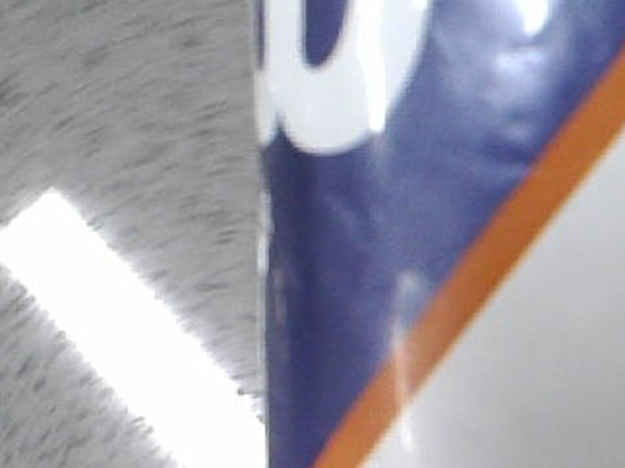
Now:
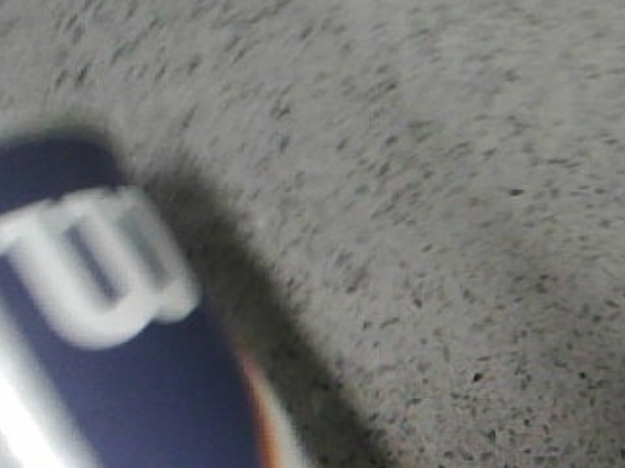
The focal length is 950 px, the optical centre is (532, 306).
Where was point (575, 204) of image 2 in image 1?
hidden
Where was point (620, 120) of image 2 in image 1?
hidden
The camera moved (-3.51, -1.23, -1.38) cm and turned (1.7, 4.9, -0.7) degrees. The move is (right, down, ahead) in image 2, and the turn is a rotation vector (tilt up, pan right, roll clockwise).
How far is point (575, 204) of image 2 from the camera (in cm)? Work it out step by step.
Same point in image 1: hidden, so can't triangulate
Estimated depth ≈ 26.5 cm
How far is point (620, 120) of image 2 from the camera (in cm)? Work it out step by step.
Same point in image 1: hidden, so can't triangulate
Estimated depth ≈ 27.0 cm
